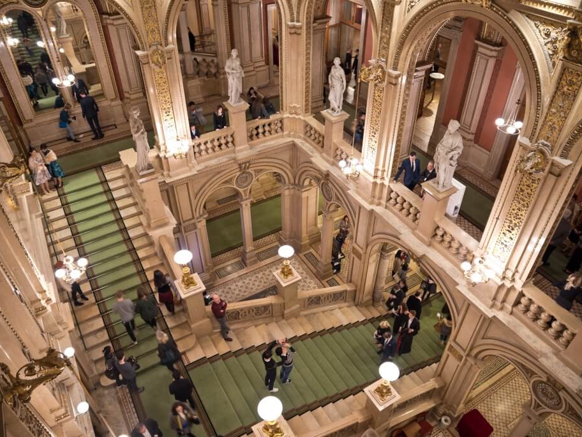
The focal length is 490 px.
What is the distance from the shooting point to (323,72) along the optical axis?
14.4 metres

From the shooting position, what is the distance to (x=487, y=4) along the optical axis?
6.58 meters

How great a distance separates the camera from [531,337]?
300 inches

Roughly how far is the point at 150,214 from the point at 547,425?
9382 millimetres

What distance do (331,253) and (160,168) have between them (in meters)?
5.17

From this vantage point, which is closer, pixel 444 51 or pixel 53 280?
pixel 53 280

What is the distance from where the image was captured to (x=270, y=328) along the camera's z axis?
10.9 m

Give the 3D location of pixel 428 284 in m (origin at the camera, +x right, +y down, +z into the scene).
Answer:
(3.37, 1.62, 11.93)

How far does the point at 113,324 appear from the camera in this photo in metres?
9.67

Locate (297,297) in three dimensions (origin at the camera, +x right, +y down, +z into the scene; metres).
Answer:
(0.15, 1.79, 11.06)

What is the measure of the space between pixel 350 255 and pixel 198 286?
3.99m

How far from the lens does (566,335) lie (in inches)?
281

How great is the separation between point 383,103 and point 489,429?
6593 millimetres

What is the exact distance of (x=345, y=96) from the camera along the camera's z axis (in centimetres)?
1520

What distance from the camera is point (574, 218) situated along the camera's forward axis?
10594 millimetres

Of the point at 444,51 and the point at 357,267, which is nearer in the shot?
the point at 357,267

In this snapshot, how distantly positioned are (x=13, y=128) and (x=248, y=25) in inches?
267

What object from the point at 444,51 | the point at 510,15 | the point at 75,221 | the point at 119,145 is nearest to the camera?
the point at 510,15

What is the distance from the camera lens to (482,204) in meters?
11.2

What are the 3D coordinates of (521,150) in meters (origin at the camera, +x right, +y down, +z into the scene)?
(3.27, -0.96, 6.91)

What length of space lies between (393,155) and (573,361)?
4.53 metres

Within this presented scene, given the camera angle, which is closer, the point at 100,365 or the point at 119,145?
the point at 100,365

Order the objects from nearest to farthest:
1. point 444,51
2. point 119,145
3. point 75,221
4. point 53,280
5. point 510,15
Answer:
point 510,15 → point 53,280 → point 75,221 → point 119,145 → point 444,51
